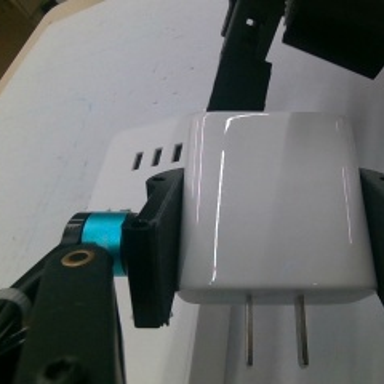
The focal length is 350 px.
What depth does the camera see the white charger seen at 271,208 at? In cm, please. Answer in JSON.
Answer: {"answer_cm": 7.8}
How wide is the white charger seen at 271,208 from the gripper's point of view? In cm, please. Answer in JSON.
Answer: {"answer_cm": 4.2}
